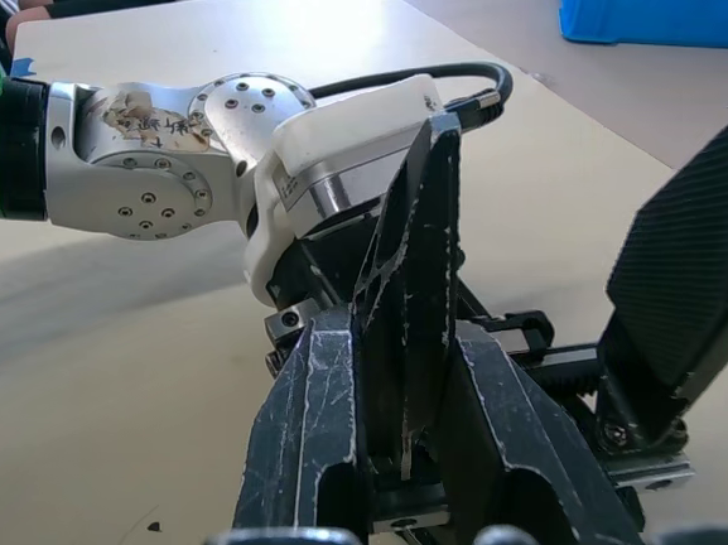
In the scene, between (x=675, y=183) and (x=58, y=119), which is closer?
(x=675, y=183)

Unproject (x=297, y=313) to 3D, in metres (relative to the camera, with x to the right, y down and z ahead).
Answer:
(-0.024, 0.014, 0.175)

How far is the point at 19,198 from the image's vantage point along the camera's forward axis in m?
0.194

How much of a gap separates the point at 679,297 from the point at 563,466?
0.135ft

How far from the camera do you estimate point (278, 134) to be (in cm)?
13.8

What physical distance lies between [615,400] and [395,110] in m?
0.093

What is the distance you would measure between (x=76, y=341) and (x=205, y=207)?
0.280 ft

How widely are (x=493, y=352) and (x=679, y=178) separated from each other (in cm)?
4.3

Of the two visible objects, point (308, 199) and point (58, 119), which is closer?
point (308, 199)

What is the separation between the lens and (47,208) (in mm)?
200

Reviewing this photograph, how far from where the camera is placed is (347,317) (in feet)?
0.284

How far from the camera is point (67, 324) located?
22.9cm

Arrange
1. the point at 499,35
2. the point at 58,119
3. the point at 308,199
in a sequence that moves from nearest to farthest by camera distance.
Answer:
the point at 308,199 < the point at 58,119 < the point at 499,35

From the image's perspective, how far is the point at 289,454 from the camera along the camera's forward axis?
0.201 ft

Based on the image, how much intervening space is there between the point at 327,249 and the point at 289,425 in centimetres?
9.4

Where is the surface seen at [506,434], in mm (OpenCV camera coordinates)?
(18, 21, 64)

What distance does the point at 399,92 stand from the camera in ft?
0.465

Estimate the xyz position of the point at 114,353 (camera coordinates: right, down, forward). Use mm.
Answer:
(-110, 36, 216)

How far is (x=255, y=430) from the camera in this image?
66 mm

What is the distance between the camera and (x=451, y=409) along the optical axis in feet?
0.250

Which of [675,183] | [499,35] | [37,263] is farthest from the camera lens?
[499,35]

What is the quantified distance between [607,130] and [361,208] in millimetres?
259

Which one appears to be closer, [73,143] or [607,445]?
[607,445]
